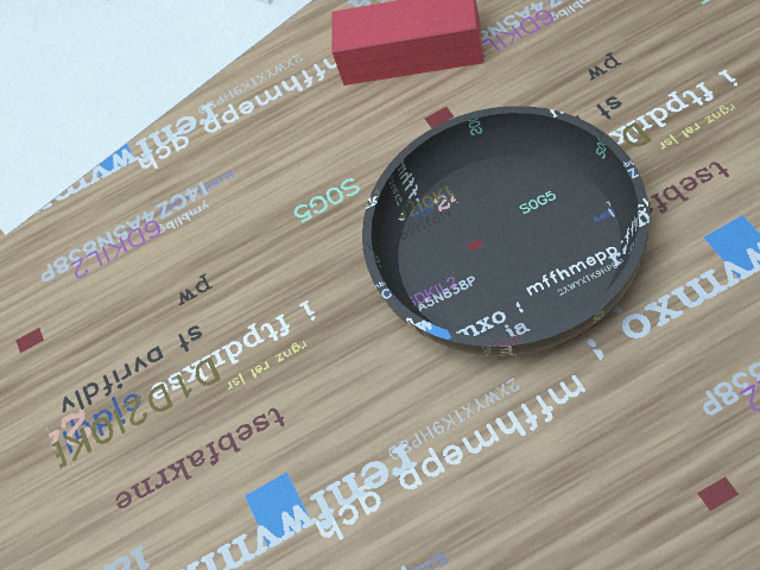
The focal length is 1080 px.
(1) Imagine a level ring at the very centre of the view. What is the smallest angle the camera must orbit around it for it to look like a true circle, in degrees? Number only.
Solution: 33
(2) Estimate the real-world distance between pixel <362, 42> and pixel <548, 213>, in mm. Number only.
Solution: 146
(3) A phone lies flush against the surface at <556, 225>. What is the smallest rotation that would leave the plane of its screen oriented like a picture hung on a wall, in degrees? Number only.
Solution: 90
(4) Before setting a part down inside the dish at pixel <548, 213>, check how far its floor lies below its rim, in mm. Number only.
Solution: 24
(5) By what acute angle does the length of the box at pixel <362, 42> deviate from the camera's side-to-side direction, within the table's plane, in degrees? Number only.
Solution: 1
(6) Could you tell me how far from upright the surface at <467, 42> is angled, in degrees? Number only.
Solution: 0
